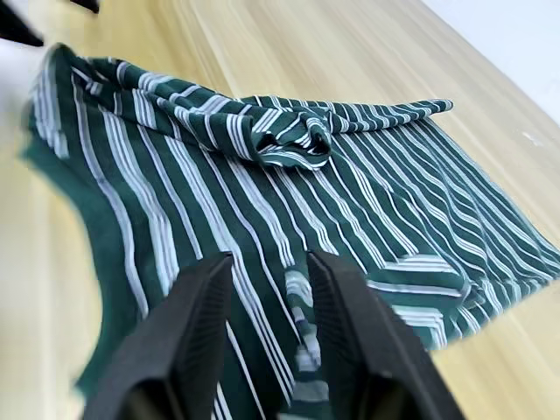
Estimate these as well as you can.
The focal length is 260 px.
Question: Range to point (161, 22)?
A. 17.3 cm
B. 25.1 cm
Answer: B

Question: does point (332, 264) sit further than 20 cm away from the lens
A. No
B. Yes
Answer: A

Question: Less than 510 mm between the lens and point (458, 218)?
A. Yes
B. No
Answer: A

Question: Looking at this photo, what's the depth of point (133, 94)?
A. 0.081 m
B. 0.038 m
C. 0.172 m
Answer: C

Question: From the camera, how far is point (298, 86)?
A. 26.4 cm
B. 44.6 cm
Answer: A

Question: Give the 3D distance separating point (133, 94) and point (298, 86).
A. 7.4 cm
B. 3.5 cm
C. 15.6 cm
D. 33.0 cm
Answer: C

